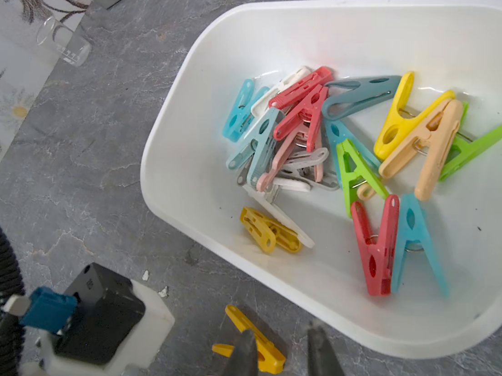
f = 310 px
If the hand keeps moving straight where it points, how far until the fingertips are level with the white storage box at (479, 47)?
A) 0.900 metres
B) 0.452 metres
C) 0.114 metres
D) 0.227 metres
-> C) 0.114 metres
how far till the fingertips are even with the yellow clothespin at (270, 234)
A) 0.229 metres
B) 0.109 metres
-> B) 0.109 metres
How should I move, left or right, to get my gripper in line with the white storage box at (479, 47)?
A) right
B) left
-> A) right
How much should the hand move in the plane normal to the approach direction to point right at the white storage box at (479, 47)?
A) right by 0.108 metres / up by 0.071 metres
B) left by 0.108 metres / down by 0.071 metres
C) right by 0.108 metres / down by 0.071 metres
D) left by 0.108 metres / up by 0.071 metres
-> A) right by 0.108 metres / up by 0.071 metres
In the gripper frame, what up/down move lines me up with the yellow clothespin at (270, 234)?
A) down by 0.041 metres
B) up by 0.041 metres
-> A) down by 0.041 metres
